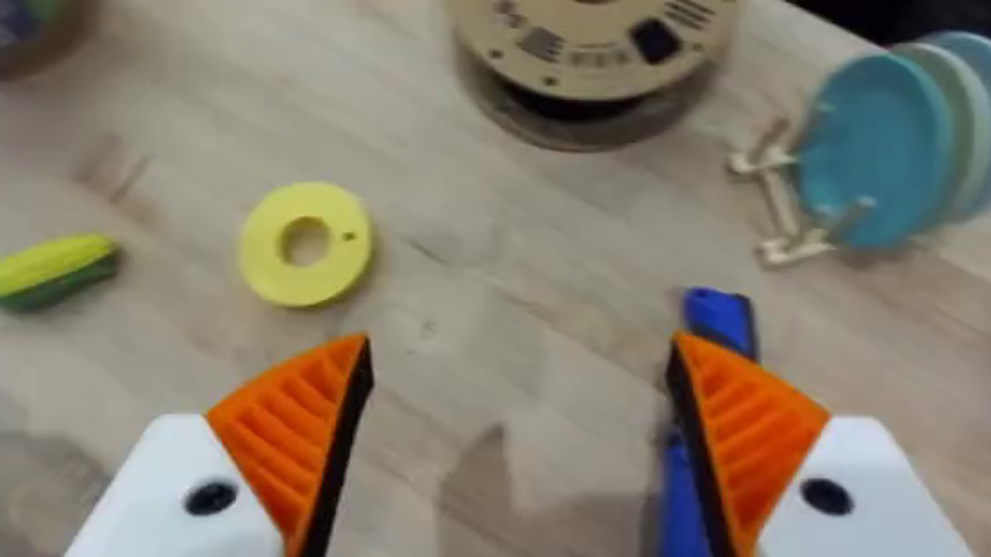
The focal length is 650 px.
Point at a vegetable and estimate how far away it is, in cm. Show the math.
Location: (45, 274)
Endpoints: (30, 246), (54, 304)
Apparent size = √((54 − 30)² + (304 − 246)²) = 63 px
Actual size ≈ 4.1 cm
Distance = focal length × actual size / apparent size = 650 × 4.1 / 63 = 42.3 cm
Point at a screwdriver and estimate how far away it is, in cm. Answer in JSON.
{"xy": [716, 325], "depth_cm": 40.0}
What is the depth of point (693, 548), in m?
0.362
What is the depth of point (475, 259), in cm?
45.1
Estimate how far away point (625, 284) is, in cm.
44.4
